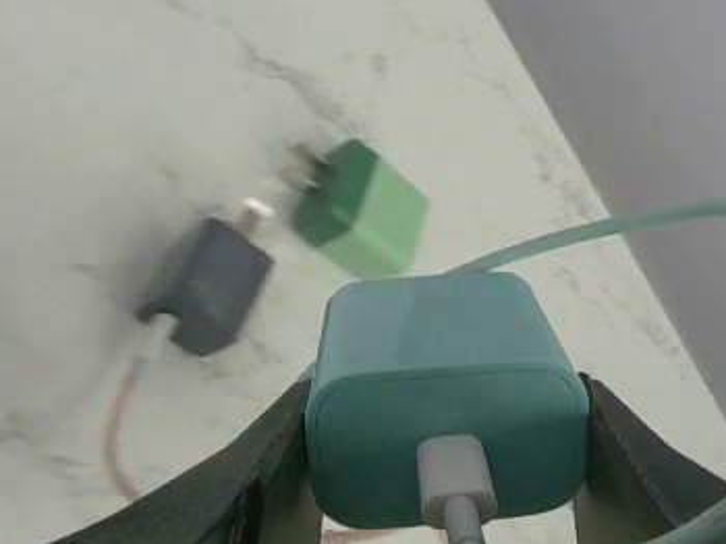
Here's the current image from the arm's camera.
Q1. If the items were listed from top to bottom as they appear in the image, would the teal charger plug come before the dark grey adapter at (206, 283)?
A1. no

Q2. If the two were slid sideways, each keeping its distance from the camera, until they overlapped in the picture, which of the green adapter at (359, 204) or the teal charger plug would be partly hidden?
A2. the green adapter

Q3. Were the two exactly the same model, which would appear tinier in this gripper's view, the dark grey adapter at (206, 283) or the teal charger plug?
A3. the dark grey adapter

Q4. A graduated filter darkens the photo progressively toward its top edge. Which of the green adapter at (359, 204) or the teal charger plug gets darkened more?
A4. the green adapter

